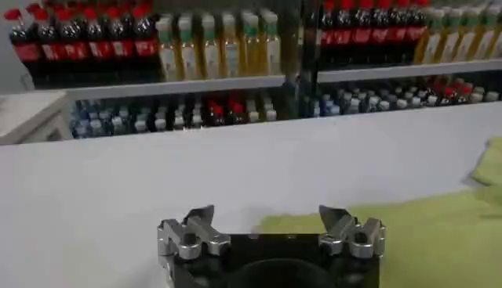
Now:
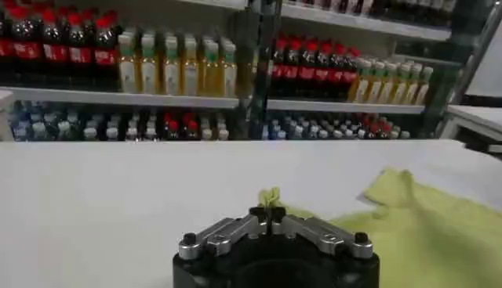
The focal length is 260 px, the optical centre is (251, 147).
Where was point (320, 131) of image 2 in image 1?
[380, 102]
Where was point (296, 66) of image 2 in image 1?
[348, 30]
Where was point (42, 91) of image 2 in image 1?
[94, 89]
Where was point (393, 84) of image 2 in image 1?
[475, 35]
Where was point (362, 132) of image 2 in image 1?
[433, 99]
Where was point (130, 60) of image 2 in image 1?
[169, 47]
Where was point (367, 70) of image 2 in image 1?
[439, 22]
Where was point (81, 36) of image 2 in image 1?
[121, 29]
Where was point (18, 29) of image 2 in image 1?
[66, 31]
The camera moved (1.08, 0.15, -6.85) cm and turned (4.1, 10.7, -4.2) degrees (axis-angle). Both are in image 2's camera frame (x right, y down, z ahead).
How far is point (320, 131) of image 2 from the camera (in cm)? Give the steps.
In image 1: (380, 102)
Lens distortion: small
With the camera's turn undone = (380, 102) rotated by (-4.1, -10.7, 4.2) degrees = (325, 131)
Shift in x = 325 − 320 = 5 px, too small to triangulate
Depth ≈ 125.2 cm
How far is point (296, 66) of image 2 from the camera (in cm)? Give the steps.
In image 1: (348, 30)
Lens distortion: small
With the camera's turn undone = (348, 30) rotated by (-4.1, -10.7, 4.2) degrees = (301, 62)
Shift in x = 301 − 296 = 5 px, too small to triangulate
Depth ≈ 107.5 cm
